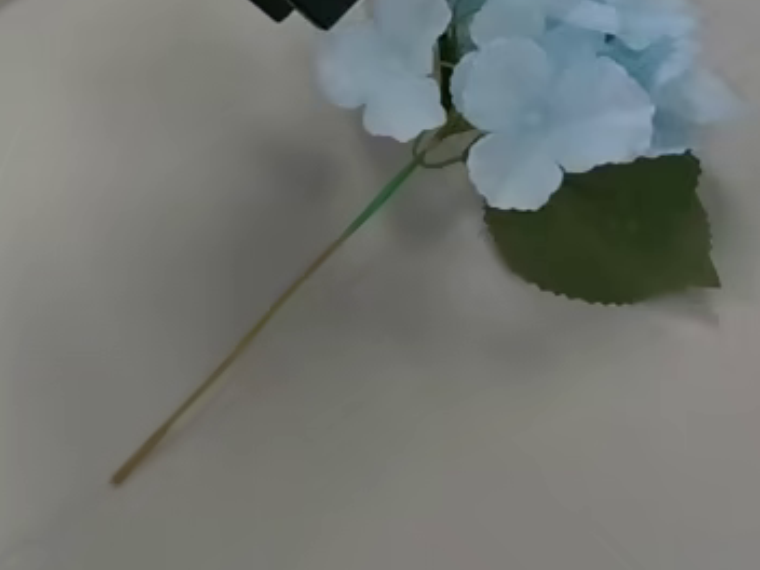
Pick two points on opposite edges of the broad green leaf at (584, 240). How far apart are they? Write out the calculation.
Actual size ≈ 8.0 cm
Opposite edges: (501, 256), (707, 218)
Size in pixels = √((707 − 501)² + (256 − 218)²) = 209 px
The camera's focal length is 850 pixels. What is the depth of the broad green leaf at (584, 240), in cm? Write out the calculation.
Distance = focal length × actual size ÷ size in pixels = 850 × 8.0 ÷ 209 = 32.5 cm
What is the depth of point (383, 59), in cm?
31.5
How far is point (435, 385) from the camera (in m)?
0.346
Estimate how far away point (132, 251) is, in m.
0.463
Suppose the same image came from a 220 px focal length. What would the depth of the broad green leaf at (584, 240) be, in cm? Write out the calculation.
Distance = focal length × actual size ÷ size in pixels = 220 × 8.0 ÷ 209 = 8.4 cm
